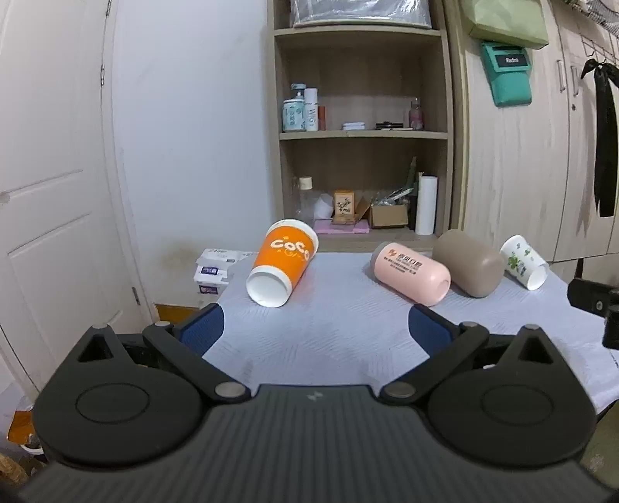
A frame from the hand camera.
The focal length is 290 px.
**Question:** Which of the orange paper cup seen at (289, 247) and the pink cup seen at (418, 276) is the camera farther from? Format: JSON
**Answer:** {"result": "orange paper cup"}

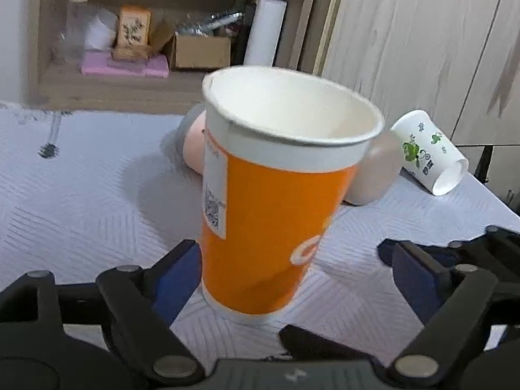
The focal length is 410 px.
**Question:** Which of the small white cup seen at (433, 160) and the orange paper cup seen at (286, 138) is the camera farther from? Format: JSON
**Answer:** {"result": "small white cup"}

